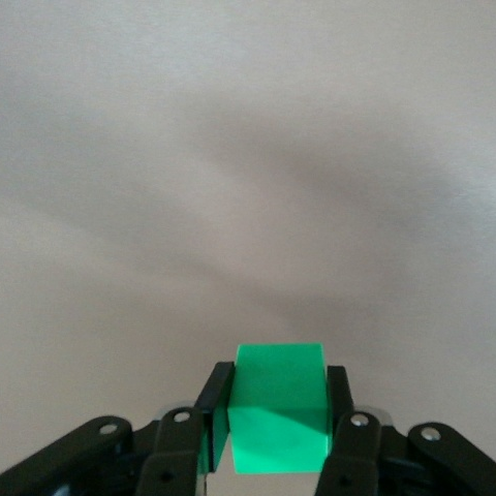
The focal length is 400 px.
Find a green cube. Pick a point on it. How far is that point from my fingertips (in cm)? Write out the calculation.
Where the fingertips would meet: pixel (279, 403), depth ≈ 16.4 cm
Green cube: pixel (277, 407), depth ≈ 13.1 cm
Ahead = object depth - fingertip depth = 13.1 - 16.4 = -3.3 cm
Right of the fingertips ≈ 0.1 cm
Down from the fingertips ≈ -1.2 cm
Straight-line distance = sqrt(ahead^2 + right^2 + down^2) = sqrt((-3.3)^2 + 0.1^2 + (-1.2)^2) = 3.5 cm
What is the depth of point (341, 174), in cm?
23.2
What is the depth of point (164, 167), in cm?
22.7
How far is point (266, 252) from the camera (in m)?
0.249
